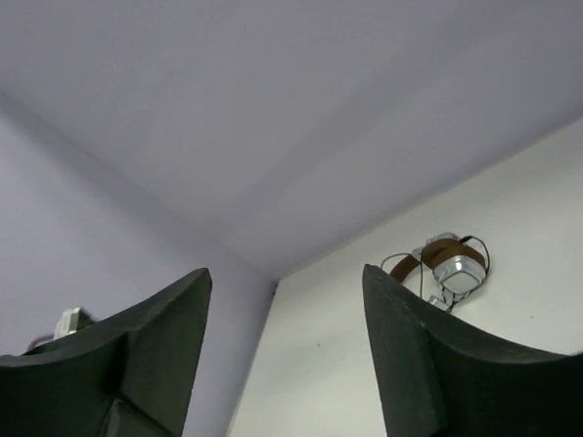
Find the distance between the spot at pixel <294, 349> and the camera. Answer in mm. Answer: 889
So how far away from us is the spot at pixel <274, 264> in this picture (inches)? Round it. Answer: 47
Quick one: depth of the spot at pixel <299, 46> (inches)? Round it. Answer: 28
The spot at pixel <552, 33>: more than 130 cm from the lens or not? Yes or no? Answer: no
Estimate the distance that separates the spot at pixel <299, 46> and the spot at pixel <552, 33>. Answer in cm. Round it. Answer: 41
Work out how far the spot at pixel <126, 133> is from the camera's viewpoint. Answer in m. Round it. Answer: 0.97
